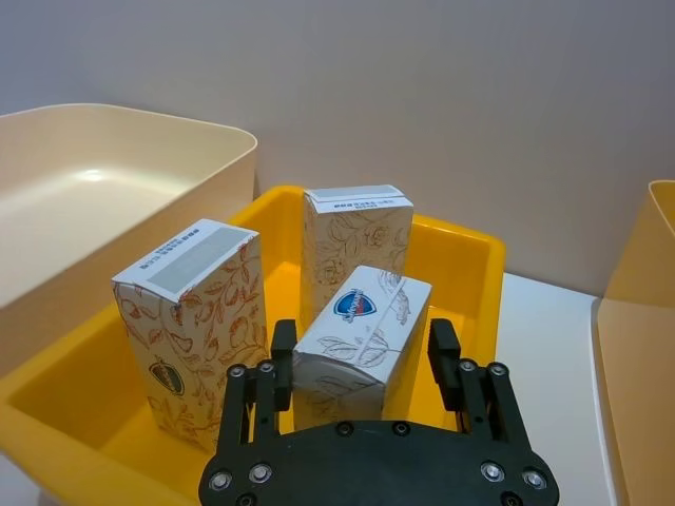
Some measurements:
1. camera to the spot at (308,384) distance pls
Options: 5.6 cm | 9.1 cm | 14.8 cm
14.8 cm
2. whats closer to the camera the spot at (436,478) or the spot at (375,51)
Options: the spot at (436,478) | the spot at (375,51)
the spot at (436,478)
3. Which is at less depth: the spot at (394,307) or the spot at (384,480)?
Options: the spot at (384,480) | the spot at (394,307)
the spot at (384,480)
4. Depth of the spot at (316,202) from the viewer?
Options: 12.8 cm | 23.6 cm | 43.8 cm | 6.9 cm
23.6 cm
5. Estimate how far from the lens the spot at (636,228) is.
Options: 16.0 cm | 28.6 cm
28.6 cm
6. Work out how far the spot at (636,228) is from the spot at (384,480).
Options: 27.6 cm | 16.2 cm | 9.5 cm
27.6 cm
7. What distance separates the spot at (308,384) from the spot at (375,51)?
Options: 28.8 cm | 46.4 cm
28.8 cm
